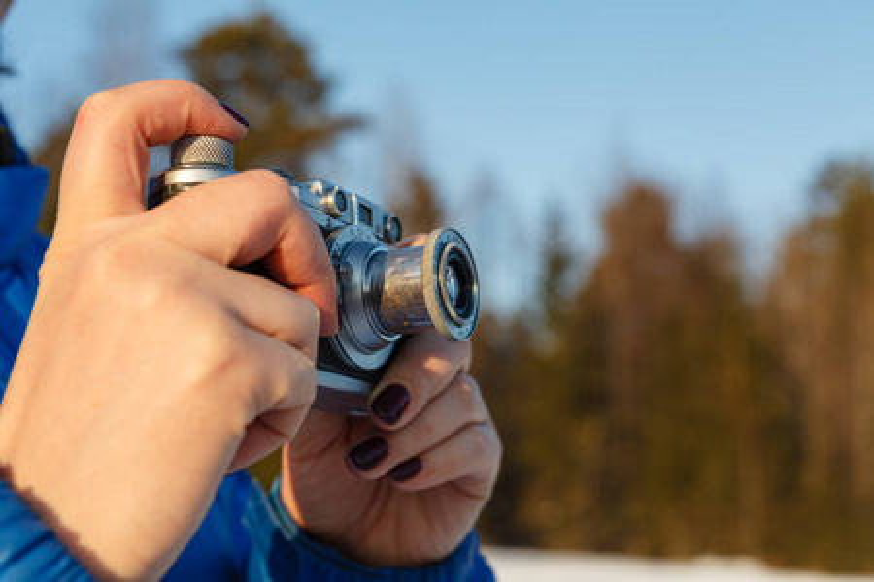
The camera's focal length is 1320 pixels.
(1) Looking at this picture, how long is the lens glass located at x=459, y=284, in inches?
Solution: 0.9 in
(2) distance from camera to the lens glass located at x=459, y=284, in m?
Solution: 0.413 m
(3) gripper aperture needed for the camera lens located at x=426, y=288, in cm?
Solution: 3.4 cm
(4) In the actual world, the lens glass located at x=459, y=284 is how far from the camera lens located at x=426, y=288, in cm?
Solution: 2.3 cm
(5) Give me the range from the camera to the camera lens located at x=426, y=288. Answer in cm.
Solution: 39.3 cm
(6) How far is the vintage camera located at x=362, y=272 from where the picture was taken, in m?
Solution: 0.404 m
